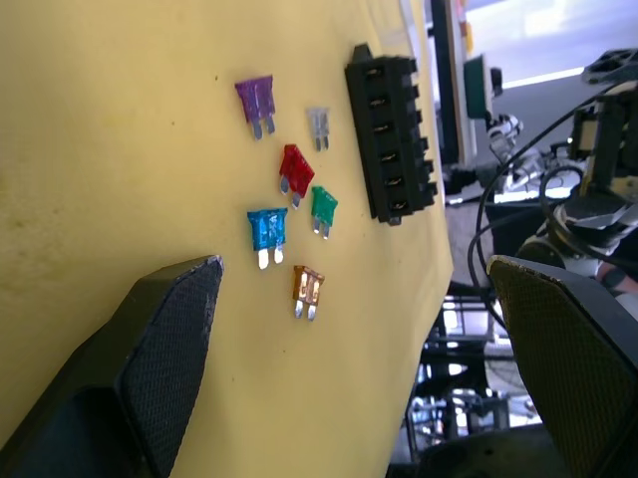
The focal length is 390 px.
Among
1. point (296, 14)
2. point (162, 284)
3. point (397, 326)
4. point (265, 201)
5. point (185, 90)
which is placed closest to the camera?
point (162, 284)

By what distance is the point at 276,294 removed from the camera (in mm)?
135

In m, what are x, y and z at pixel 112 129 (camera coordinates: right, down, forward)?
(-0.044, -0.023, 0.083)

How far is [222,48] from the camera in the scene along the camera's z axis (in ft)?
0.396

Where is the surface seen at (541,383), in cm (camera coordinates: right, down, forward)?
(4.3, 2.9, 7.6)

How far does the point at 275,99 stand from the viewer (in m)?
0.148

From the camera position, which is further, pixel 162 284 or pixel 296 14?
pixel 296 14

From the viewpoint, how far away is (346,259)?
20.5 cm

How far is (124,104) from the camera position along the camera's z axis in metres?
0.086

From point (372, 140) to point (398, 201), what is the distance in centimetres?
4.3

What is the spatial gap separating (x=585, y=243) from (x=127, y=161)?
38.8 cm

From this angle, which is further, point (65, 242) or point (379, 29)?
point (379, 29)

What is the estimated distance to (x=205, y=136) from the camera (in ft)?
0.361

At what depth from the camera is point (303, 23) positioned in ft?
0.590

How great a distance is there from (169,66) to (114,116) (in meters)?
0.024

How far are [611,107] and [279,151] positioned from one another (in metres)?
0.240

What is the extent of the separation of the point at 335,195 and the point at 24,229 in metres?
0.146

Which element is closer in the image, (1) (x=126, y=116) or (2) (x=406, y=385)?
(1) (x=126, y=116)

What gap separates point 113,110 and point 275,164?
6.6 cm

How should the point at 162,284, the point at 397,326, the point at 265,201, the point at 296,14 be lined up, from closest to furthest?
1. the point at 162,284
2. the point at 265,201
3. the point at 296,14
4. the point at 397,326

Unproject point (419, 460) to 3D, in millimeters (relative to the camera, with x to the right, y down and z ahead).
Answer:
(81, 183, 318)

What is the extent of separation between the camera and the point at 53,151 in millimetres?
72

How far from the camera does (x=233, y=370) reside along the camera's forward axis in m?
0.107
